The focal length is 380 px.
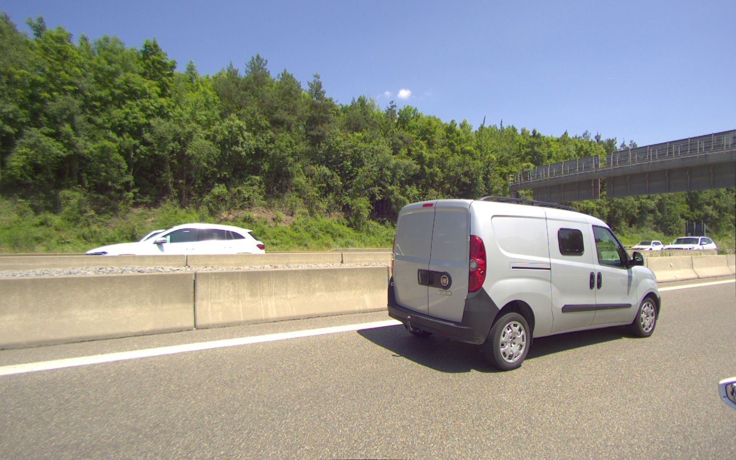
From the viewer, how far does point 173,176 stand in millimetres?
36410

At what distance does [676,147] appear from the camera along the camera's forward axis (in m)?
30.3

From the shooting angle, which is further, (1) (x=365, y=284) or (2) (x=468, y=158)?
(2) (x=468, y=158)

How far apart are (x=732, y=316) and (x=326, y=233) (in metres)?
30.0

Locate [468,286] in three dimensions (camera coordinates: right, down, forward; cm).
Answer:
(100, 53, 387)

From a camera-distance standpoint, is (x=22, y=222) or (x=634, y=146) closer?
(x=22, y=222)

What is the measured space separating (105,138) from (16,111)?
265 inches

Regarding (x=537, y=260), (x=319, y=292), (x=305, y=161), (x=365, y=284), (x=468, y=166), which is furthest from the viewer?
(x=468, y=166)

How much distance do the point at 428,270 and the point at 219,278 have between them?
3629mm

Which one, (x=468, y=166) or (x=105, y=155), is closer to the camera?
(x=105, y=155)

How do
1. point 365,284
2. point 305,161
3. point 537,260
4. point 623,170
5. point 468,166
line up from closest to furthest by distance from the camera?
point 537,260
point 365,284
point 623,170
point 305,161
point 468,166

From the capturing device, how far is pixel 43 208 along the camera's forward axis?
2741cm

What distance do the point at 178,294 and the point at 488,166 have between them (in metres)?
48.7

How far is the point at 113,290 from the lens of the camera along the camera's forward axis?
520 cm

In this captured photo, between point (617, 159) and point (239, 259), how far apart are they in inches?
1445

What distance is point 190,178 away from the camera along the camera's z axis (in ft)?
107

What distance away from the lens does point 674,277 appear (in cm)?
1328

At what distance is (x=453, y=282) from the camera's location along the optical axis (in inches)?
150

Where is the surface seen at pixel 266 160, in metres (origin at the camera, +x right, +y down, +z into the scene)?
(-10.38, -6.90, 37.48)

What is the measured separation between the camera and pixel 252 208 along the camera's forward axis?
36.0 meters

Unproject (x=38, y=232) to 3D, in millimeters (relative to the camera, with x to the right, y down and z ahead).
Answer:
(-22168, -56, 25190)

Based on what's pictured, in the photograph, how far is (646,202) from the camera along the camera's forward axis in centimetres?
6525

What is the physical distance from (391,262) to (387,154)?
36.6m
